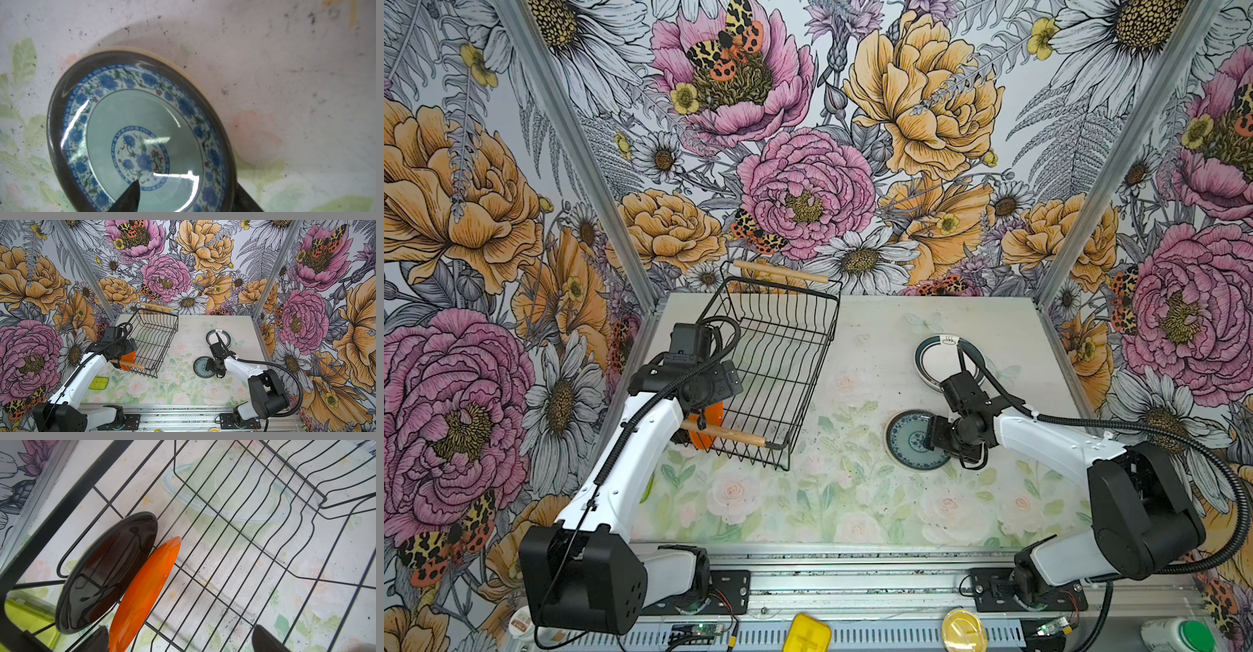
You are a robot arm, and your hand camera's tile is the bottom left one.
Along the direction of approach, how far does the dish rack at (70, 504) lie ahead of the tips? 5.8 cm
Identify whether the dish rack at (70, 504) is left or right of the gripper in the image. Left
